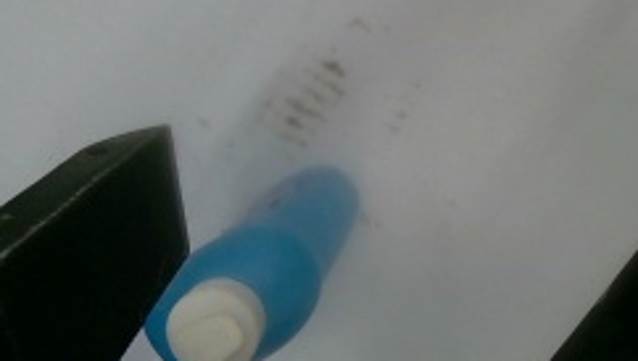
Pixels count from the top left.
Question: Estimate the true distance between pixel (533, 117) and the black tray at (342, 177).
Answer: no black tray in this image

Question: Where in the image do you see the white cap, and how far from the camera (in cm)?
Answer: (214, 328), 20.5 cm

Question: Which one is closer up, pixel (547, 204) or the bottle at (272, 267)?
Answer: the bottle at (272, 267)

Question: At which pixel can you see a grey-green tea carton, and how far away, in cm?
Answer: not visible

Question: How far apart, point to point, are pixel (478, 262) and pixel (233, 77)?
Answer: 20.7 cm

